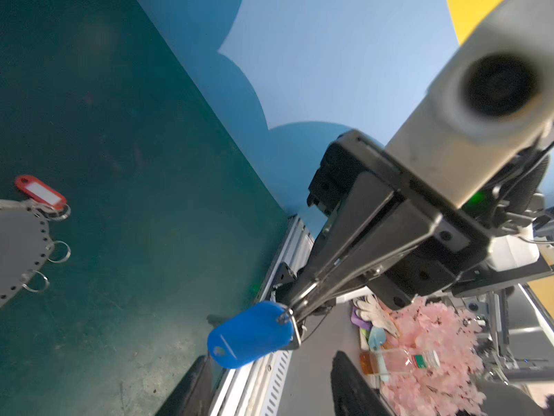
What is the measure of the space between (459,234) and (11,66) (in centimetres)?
50.2

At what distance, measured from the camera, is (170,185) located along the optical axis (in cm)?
41.5

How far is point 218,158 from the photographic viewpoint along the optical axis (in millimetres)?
556

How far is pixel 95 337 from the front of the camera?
247 mm

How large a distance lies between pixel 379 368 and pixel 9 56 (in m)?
0.979

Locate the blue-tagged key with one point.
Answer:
(249,335)

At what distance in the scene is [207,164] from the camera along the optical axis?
0.517 metres

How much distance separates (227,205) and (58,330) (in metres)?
0.333

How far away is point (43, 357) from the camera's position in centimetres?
21.1

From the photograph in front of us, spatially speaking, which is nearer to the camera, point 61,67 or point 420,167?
point 420,167

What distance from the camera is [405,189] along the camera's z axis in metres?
0.126

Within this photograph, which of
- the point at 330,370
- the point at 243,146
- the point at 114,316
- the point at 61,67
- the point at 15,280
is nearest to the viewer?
the point at 15,280

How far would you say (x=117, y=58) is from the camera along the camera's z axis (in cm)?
44.3

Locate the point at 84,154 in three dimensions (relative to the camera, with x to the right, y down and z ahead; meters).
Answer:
(-0.269, -0.069, 0.325)

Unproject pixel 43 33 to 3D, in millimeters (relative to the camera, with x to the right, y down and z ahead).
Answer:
(-341, -237, 356)

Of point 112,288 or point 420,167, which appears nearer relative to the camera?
point 420,167

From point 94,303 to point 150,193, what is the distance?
0.172 meters

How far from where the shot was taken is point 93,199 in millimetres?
308
